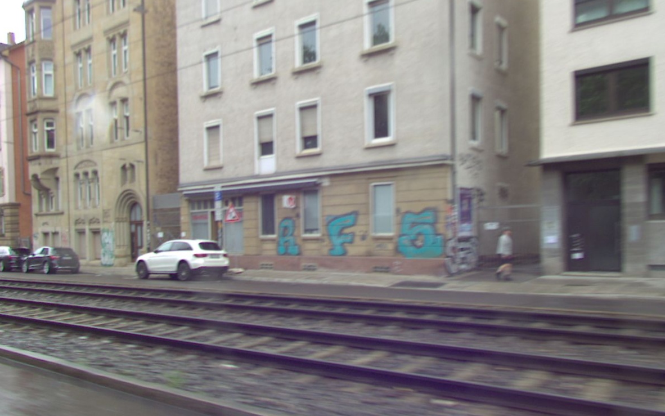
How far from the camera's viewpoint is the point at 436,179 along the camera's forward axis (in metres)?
19.9

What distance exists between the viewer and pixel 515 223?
20842 mm

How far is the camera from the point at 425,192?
20078 mm

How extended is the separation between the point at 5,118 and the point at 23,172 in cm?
398

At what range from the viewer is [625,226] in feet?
59.5

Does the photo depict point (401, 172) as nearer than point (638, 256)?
No

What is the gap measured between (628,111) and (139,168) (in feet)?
76.0

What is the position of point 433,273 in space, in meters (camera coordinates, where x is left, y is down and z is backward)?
(-3.52, 2.22, -19.72)

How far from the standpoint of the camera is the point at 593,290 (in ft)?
50.7

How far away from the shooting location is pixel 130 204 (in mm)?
31295

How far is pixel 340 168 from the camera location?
22.3 m

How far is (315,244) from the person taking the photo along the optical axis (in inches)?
909

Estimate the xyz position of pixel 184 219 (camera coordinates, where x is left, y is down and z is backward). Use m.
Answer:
(7.50, 0.56, -27.99)

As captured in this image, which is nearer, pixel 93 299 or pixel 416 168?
pixel 93 299

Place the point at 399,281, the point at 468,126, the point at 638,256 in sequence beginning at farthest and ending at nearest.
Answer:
1. the point at 468,126
2. the point at 399,281
3. the point at 638,256

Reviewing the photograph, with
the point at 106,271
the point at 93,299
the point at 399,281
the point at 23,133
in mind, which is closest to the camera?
the point at 93,299

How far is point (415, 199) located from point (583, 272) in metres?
6.03

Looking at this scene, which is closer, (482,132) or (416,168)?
(416,168)

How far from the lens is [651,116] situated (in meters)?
17.8

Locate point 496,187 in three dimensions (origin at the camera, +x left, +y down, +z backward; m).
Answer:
(-6.72, -0.79, -23.49)

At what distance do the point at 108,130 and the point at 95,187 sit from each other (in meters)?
3.70

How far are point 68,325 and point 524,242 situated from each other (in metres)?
20.6

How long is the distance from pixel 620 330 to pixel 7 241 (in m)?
42.9
